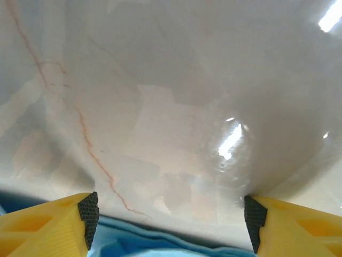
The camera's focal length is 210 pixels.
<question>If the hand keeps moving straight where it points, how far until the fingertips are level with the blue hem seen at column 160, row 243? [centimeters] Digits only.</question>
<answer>1.1</answer>
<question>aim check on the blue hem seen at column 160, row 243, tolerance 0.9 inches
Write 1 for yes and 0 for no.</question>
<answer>0</answer>
